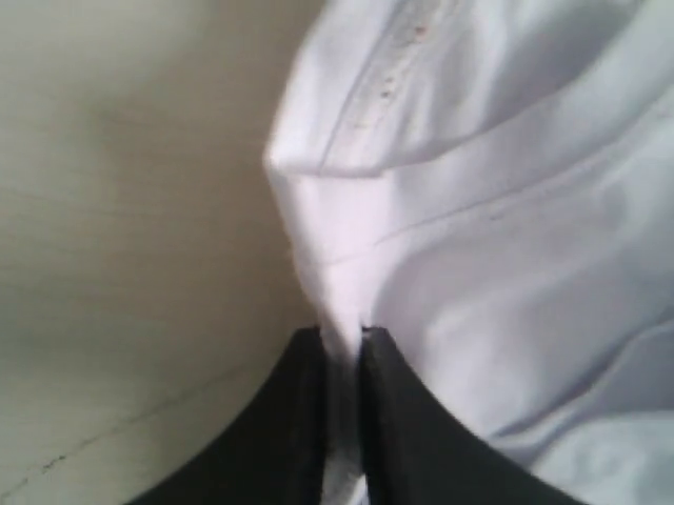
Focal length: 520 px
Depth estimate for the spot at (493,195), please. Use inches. ~5 inches
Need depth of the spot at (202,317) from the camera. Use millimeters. ~132 millimeters
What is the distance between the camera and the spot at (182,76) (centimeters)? ~12 centimeters
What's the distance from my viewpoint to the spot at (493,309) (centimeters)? ~14 centimeters
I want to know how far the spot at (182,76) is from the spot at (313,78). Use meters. ~0.03 meters
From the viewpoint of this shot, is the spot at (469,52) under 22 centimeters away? yes
